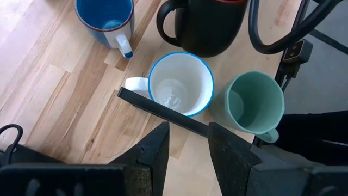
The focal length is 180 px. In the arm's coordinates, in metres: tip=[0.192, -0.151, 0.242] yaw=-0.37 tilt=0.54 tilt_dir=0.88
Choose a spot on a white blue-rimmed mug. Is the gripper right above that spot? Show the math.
White blue-rimmed mug: at (179, 84)
Going straight down, the gripper lands at: (157, 128)
Error right in the image ≈ 0.034 m
Error up in the image ≈ 0.081 m
Image right, in the arm's axes = (cos(yaw), sin(yaw)) = (cos(-0.37), sin(-0.37)) = (0.932, -0.362)
Image up, in the arm's axes = (-sin(yaw), cos(yaw)) = (0.362, 0.932)
Move = error right × image right + error up × image up = 0.034 × (0.932, -0.362) + 0.081 × (0.362, 0.932) = (0.061, 0.063) m
New position = tip + move = (0.192, -0.151) + (0.061, 0.063) = (0.253, -0.088) m
Length of the move = √(0.061² + 0.063²) = 0.088 m
Lined up (within 0.02 m)? 0.088 ≥ 0.02, so no
